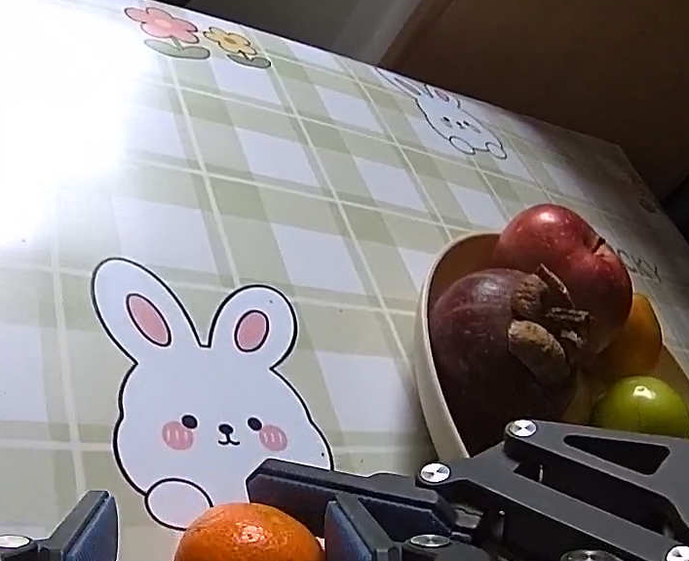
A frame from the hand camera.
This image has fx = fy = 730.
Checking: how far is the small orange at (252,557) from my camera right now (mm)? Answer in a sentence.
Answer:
Looking through the camera, the small orange at (252,557) is about 133 mm away.
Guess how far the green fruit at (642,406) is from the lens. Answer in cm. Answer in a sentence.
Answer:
The green fruit at (642,406) is at a depth of 25.9 cm.
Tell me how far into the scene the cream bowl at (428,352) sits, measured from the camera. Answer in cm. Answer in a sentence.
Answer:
The range from the camera to the cream bowl at (428,352) is 23.3 cm.
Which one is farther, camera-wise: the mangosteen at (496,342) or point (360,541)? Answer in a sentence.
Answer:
Of the mangosteen at (496,342) and point (360,541), the more distant from the viewpoint is the mangosteen at (496,342).
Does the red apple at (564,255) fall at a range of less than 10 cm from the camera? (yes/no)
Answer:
no
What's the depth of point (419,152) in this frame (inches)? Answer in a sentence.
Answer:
Point (419,152) sits 15.7 in from the camera.
